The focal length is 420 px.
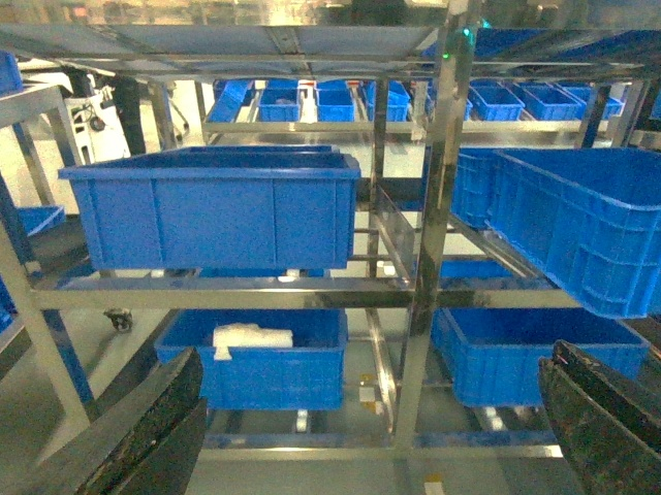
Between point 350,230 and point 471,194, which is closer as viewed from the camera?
point 350,230

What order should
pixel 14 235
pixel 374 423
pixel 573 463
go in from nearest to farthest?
pixel 573 463 → pixel 14 235 → pixel 374 423

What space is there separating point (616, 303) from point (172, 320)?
923mm

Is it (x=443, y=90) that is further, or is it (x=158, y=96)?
(x=158, y=96)

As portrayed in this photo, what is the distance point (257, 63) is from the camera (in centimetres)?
79.9

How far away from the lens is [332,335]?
3.732 ft

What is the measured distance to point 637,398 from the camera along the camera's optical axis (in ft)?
0.255

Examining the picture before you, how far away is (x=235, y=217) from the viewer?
0.675 metres

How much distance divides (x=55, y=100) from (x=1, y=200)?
2.211 ft

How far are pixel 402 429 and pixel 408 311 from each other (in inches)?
11.50

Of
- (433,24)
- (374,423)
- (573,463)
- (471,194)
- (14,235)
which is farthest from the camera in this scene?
(374,423)

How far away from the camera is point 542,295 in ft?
2.222

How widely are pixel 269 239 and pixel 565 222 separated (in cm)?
46.6

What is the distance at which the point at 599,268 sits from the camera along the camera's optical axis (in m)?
0.571

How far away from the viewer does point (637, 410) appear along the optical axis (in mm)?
75

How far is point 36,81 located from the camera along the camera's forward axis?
1.246 metres

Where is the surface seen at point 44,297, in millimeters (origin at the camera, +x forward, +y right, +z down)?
(677, -482, 65)

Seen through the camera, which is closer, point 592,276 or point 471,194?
point 592,276

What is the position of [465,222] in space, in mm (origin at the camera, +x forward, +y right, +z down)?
(1023, 303, -87)

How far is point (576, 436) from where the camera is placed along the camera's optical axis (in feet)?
0.289

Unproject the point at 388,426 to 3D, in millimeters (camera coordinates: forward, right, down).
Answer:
(1065, 121, 431)

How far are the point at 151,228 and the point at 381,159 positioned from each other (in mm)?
741

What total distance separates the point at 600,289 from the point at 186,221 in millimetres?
624
